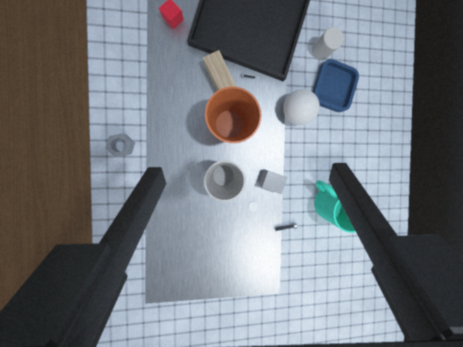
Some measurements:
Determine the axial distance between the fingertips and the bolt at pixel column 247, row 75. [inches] 13.6
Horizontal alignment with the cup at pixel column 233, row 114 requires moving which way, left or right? left
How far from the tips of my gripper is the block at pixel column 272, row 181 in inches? 11.4
